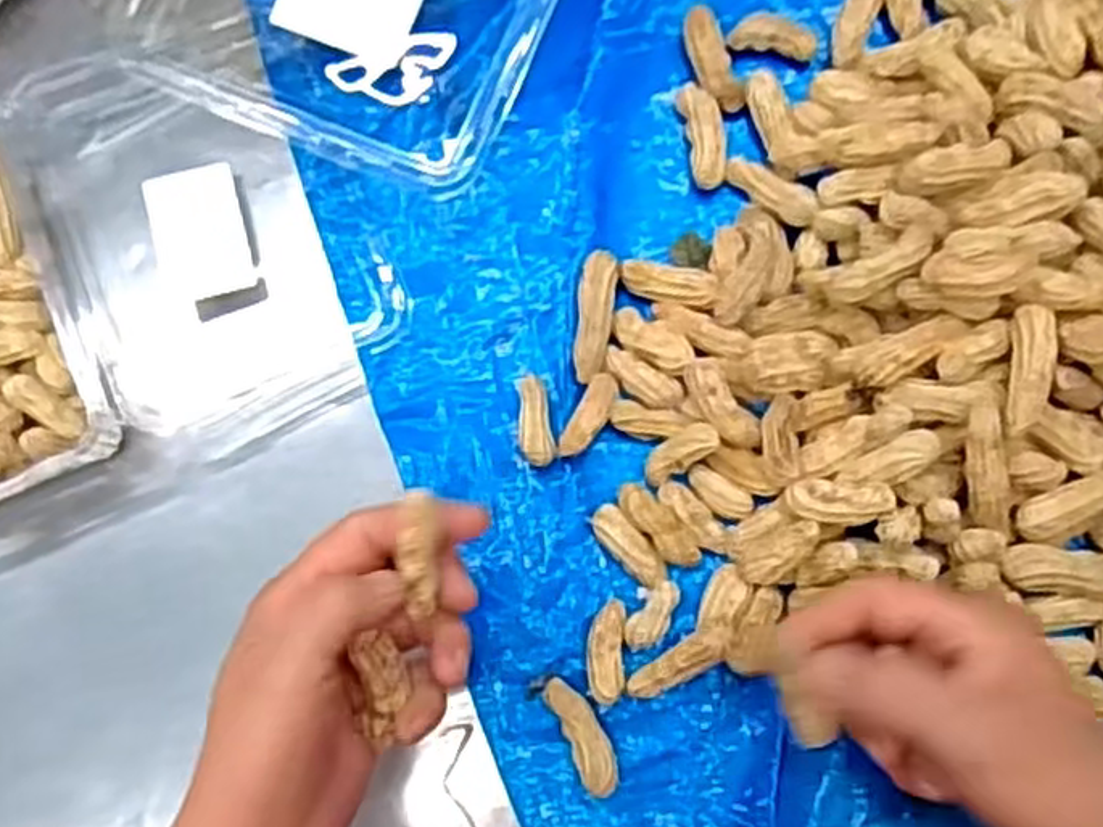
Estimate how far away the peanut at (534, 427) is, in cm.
44.4
